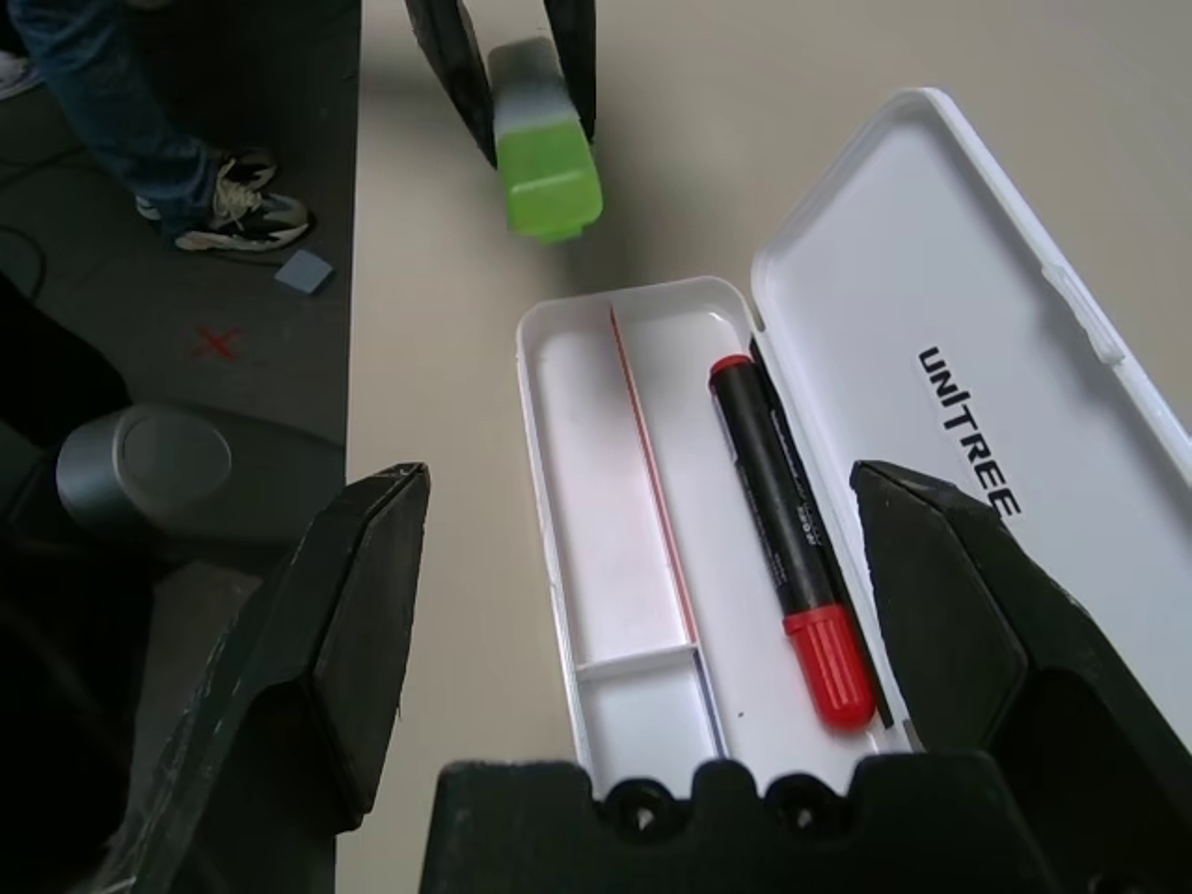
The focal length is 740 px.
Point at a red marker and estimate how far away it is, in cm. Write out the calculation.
Position in the image: (794, 539)
Edge pixels: (722, 362), (857, 731)
Size in pixels = √((857 − 722)² + (731 − 362)²) = 393 px
Physical size ≈ 12.1 cm
Distance = focal length × physical size ÷ size in pixels = 740 × 12.1 ÷ 393 = 22.8 cm
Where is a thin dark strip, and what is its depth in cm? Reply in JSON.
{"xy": [859, 639], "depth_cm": 20.3}
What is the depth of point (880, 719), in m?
0.198
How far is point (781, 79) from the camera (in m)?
0.344
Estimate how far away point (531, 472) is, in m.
0.254
